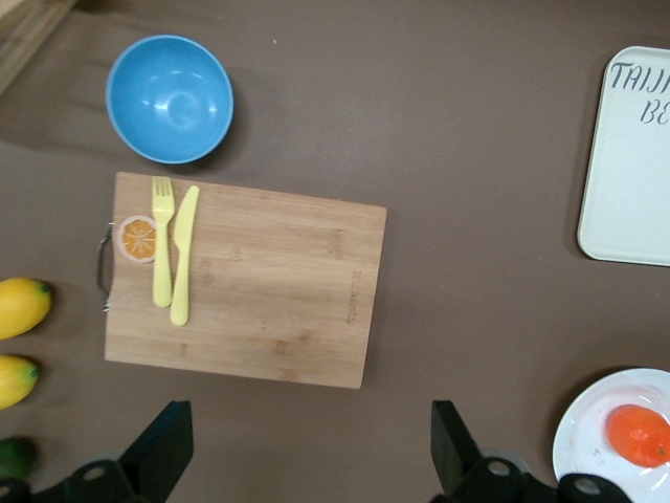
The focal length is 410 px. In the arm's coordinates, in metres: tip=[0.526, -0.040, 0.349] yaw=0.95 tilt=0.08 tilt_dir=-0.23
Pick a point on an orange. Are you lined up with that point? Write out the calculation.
Orange: at (136, 235)
Where the gripper would land: (322, 261)
Offset right in the picture ≈ -0.225 m
Offset up in the picture ≈ 0.038 m
Picture right, in the arm's axes = (cos(yaw), sin(yaw)) = (cos(0.95), sin(0.95)) = (0.582, 0.813)
Picture up, in the arm's axes = (-sin(yaw), cos(yaw)) = (-0.813, 0.582)
Move = offset right × picture right + offset up × picture up = -0.225 × (0.582, 0.813) + 0.038 × (-0.813, 0.582) = (-0.162, -0.161) m
Target = tip + move = (0.526, -0.040) + (-0.162, -0.161) = (0.364, -0.201) m
Distance to move = √((-0.162)² + (-0.161)²) = 0.228 m
Lined up (within 0.02 m)? 0.228 ≥ 0.02, so no
